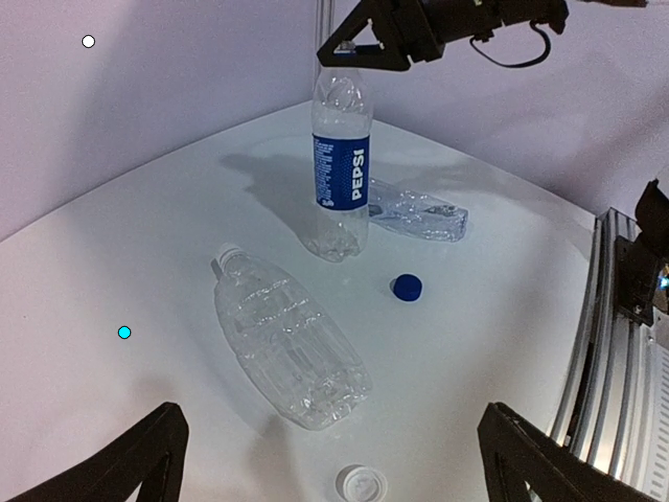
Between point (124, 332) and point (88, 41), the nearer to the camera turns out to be point (124, 332).
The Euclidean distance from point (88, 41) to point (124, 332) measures 43.0 centimetres.
